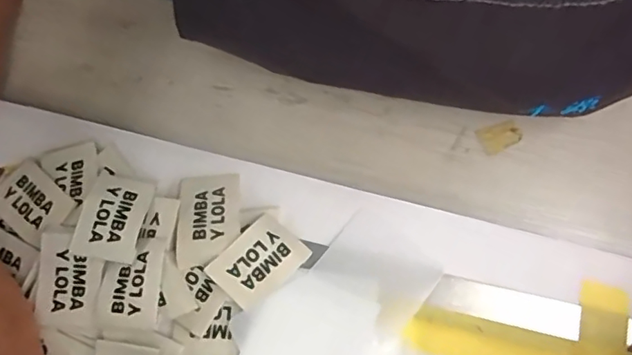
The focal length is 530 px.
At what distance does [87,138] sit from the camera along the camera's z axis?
0.318 meters

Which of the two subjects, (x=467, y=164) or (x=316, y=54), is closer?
(x=316, y=54)

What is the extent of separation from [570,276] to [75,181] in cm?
28.1

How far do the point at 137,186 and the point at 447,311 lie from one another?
183mm

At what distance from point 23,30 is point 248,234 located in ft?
0.764

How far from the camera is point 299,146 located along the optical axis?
0.336 meters

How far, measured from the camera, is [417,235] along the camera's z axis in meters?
0.298

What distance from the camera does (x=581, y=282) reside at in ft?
0.926

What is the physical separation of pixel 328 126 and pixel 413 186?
0.066 m

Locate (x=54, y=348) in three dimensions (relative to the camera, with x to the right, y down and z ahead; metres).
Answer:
(-0.138, 0.091, 0.278)

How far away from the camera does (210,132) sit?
33.4 cm

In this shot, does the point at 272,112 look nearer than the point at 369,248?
No

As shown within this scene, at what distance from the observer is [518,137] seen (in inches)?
12.79

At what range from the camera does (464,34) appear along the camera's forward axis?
9.89 inches

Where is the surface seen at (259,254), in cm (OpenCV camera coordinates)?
(-3.0, 4.1, 27.9)

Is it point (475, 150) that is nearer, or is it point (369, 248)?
point (369, 248)

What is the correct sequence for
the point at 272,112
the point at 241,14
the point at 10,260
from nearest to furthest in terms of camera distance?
the point at 241,14, the point at 10,260, the point at 272,112

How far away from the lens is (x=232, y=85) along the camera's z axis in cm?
34.5

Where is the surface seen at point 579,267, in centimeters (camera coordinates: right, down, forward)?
(14.4, 4.9, 28.6)

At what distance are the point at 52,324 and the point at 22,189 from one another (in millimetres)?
80

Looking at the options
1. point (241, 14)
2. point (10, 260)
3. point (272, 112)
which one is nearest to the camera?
point (241, 14)

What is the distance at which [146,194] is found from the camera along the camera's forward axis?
29.3 centimetres
